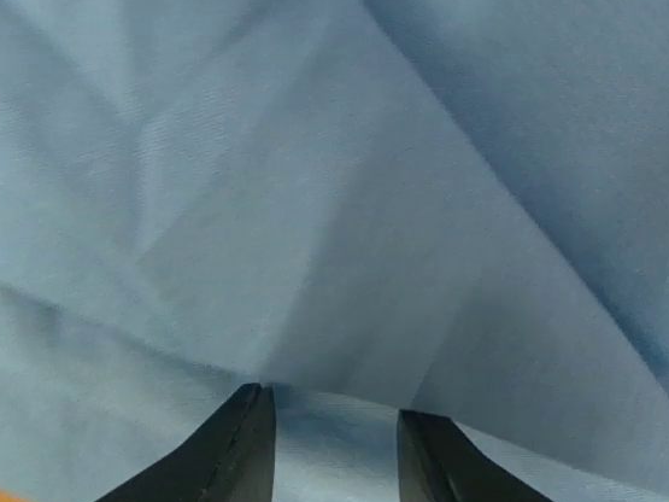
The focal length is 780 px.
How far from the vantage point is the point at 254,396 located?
135mm

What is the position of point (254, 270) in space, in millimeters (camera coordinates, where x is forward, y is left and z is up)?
(142, 14, -4)

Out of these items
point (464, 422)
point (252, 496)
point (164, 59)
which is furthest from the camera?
point (464, 422)

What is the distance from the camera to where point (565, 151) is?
13.1 cm

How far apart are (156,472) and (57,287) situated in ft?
0.21

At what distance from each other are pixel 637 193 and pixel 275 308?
0.07 m

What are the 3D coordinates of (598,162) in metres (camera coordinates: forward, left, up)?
(0.131, -0.044, 0.015)

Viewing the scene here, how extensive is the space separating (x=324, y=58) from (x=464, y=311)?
0.171 feet

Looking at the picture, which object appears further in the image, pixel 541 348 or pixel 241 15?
pixel 541 348

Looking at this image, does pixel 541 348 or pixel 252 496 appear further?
pixel 541 348

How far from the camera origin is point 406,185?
0.13 metres

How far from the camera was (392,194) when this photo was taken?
13.4 centimetres

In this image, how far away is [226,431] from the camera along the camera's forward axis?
0.11m

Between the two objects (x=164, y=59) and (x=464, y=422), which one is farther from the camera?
(x=464, y=422)

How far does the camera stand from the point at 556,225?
0.452 ft

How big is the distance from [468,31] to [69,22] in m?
0.06

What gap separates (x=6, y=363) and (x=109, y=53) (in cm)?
7.5

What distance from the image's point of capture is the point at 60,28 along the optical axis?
0.13 m

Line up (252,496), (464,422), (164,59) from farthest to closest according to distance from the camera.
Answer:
(464,422), (164,59), (252,496)

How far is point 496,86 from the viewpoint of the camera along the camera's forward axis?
0.13 m

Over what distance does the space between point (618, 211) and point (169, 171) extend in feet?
0.25

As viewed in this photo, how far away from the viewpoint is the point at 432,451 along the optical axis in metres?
0.10

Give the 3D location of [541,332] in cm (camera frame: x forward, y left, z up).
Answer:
(14.5, -3.9, -1.5)
